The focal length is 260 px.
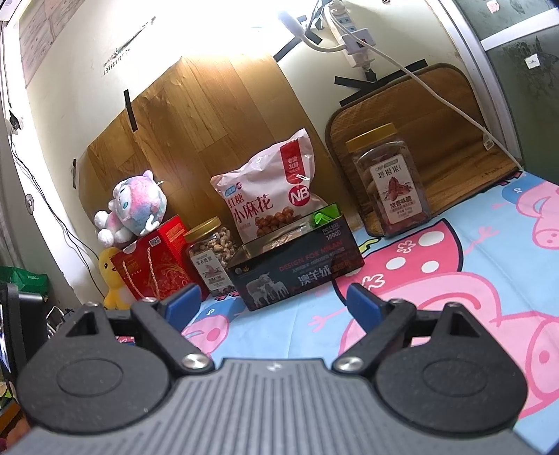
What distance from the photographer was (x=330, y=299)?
1.115 feet

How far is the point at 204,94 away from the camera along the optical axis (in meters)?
0.530

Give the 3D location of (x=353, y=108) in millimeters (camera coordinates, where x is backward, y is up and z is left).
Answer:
(-486, 244, -155)

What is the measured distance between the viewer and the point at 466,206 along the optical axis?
34.4cm

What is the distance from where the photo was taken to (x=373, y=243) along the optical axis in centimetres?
42.6

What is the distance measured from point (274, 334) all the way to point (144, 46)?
751 millimetres

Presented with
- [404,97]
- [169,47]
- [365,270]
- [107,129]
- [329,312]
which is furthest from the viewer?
[107,129]

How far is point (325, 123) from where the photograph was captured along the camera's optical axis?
1.715ft

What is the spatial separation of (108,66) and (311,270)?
794 mm

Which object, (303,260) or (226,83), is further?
(226,83)

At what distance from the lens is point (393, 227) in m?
0.396

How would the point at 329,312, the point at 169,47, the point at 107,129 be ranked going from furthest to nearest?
the point at 107,129 → the point at 169,47 → the point at 329,312

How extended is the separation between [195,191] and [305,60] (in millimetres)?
408

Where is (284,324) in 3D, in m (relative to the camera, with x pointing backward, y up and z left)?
(-0.337, -0.131, -0.007)

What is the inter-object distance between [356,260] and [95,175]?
2.551 ft

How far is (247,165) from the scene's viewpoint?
55.6 cm

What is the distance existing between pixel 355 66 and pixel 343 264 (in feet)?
1.294

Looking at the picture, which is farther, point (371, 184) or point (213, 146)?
point (213, 146)

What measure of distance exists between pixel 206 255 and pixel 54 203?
2.409ft

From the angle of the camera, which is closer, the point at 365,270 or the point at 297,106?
the point at 365,270

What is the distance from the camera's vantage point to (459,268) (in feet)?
0.802

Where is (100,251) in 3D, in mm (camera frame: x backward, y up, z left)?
(-776, -90, 640)

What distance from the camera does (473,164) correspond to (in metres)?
0.434
